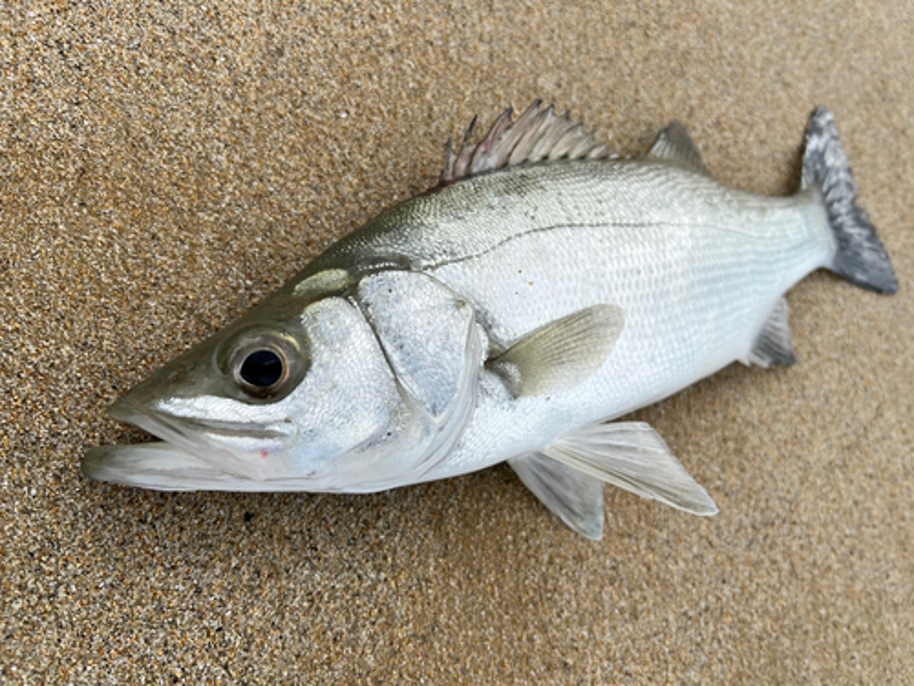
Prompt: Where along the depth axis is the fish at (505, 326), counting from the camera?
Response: Approx. 33.3 centimeters.

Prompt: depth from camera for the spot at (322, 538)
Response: Approx. 36.4 centimeters.

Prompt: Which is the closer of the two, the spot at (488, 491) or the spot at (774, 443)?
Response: The spot at (488, 491).

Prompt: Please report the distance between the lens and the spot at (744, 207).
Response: Approx. 43.4 centimeters.

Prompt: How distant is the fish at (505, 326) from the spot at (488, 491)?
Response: Approx. 11.3 centimeters.

